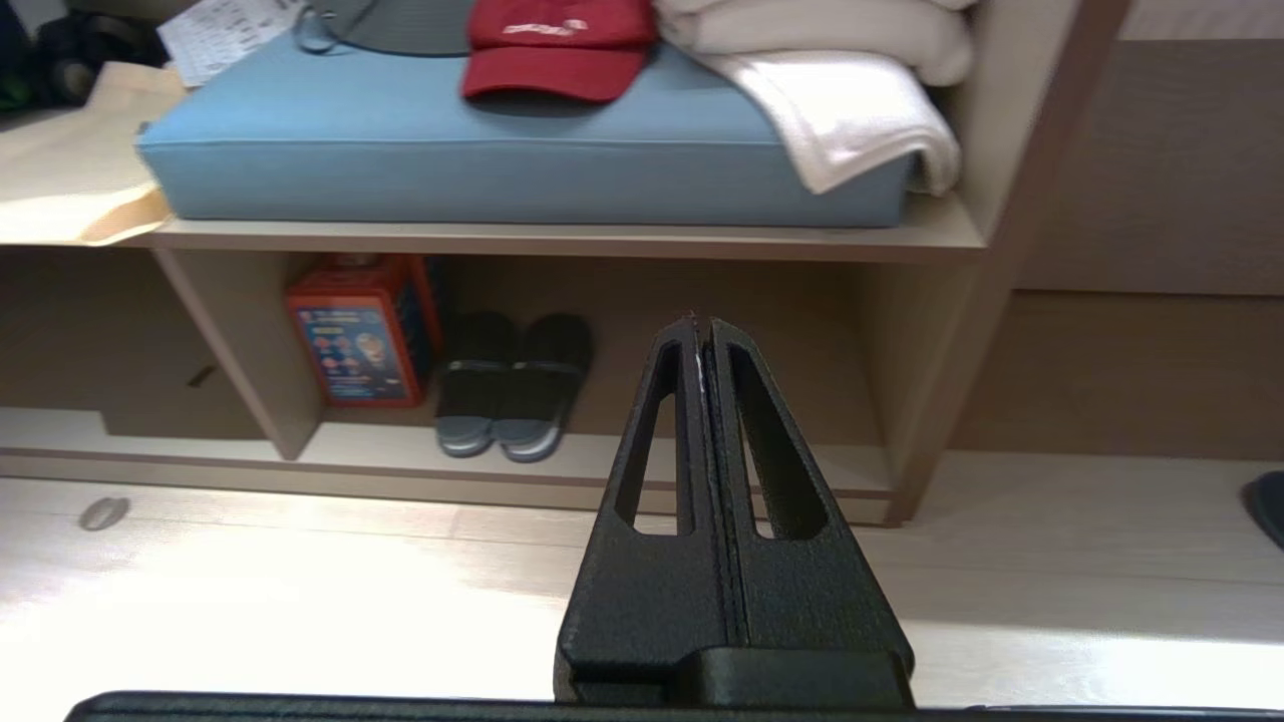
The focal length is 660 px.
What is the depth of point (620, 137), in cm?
57.5
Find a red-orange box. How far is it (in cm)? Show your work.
Pixel: (354, 302)
Edge pixels: (342, 264), (384, 405)
Span in pixels = sqrt((384 - 342)**2 + (405 - 264)**2) = 147 px
Physical span ~ 20.2 cm
Distance from the camera = focal length * physical span / span in pixels = 660 * 20.2 / 147 = 90.7 cm
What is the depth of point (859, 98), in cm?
55.6
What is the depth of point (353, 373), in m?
0.898
